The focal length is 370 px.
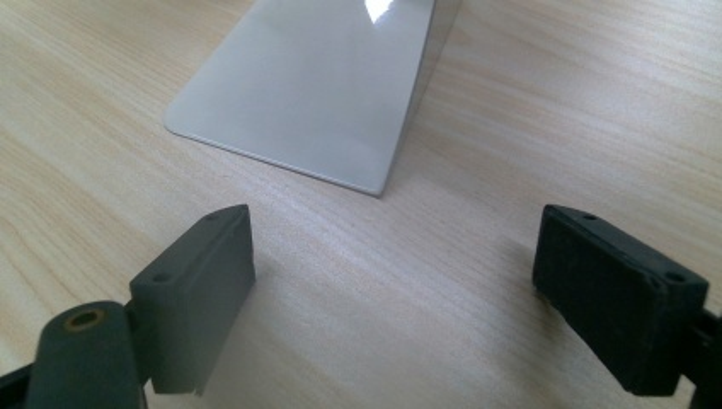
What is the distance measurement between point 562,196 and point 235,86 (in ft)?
0.398

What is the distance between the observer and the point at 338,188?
119 mm

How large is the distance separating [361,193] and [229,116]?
0.057 metres

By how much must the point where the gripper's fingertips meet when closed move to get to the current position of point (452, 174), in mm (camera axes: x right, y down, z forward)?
(21, -16, 8)

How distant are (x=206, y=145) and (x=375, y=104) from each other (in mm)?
61

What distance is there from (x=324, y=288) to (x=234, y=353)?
0.028 meters

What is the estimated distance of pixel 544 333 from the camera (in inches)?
3.82

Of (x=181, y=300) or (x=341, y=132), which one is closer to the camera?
(x=181, y=300)

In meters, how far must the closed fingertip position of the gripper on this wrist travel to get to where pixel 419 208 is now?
0.011

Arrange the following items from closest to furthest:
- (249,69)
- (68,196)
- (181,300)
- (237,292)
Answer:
(181,300) < (237,292) < (68,196) < (249,69)

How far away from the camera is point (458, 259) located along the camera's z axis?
0.107 metres

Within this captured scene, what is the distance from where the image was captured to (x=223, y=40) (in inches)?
6.03

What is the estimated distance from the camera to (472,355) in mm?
94

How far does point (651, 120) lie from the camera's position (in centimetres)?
13.1

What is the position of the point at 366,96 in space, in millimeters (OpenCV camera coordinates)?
(2, -40, 137)

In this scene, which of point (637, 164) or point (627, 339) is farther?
point (637, 164)

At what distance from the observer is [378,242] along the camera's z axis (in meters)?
0.110

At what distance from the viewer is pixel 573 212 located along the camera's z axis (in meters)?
0.084

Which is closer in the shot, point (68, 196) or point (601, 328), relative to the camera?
point (601, 328)

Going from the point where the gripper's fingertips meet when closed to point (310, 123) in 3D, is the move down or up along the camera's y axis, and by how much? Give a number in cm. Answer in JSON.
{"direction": "up", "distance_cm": 3.5}

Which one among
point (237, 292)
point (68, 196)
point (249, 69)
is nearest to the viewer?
point (237, 292)

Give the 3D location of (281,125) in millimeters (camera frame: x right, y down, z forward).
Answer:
(-28, -28, 130)

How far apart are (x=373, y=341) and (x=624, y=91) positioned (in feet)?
0.428

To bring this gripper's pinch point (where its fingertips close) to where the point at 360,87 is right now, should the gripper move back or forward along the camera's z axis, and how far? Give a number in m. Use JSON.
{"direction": "forward", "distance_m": 0.026}

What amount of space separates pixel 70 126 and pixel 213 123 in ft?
0.170

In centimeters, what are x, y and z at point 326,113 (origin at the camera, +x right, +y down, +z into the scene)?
(-1.2, -3.2, 13.3)

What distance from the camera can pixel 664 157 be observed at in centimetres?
12.4
